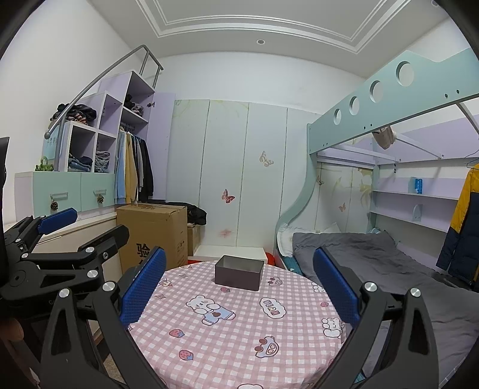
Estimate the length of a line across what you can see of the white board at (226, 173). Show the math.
Actual size ~ 38.6 cm
Endpoints: (201, 171), (241, 175)
Apparent size = sqrt((241 - 201)**2 + (175 - 171)**2) = 40 px
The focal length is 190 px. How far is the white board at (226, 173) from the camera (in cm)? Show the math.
Distance from the camera = focal length * actual size / apparent size = 190 * 38.6 / 40 = 183.3 cm
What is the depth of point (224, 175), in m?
1.76
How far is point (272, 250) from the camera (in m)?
1.80
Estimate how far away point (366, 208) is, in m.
1.76
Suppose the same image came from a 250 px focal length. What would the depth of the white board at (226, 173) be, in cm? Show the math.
Distance from the camera = focal length * actual size / apparent size = 250 * 38.6 / 40 = 241.2 cm
